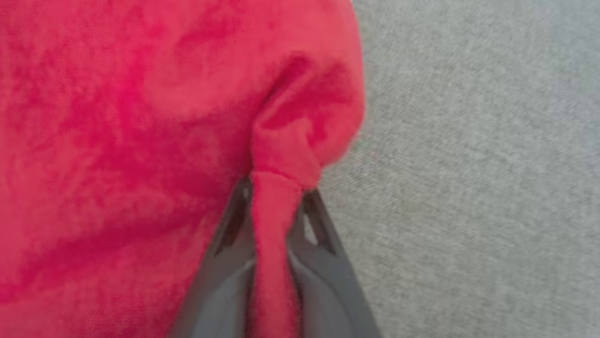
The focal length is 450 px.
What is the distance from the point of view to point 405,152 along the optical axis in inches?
5.48

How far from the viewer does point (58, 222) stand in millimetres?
103

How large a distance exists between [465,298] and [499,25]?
10.0 centimetres

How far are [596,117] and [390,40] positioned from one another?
81mm

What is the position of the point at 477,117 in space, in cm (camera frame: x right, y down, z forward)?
(5.9, -1.8, 14.8)

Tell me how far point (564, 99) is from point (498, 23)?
0.119 ft

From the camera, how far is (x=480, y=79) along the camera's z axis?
0.153m

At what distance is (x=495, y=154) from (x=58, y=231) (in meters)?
0.131

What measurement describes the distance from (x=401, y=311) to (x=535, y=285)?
4.5 centimetres

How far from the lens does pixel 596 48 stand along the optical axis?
17.0 cm

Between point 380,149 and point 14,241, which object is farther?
point 380,149

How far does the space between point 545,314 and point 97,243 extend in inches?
5.13

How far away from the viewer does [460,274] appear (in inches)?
5.20

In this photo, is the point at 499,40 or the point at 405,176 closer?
the point at 405,176

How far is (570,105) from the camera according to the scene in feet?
0.519

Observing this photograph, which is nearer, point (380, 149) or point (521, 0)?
point (380, 149)

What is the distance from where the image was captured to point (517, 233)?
13.9 centimetres

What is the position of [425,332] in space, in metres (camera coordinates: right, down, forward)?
(0.036, 0.047, 0.126)

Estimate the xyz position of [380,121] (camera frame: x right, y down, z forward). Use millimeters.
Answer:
(26, -15, 140)

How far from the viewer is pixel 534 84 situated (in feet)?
0.517

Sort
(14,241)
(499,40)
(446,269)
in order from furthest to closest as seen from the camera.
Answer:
1. (499,40)
2. (446,269)
3. (14,241)

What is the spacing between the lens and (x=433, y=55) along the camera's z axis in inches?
5.99

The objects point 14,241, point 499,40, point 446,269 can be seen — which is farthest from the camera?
point 499,40
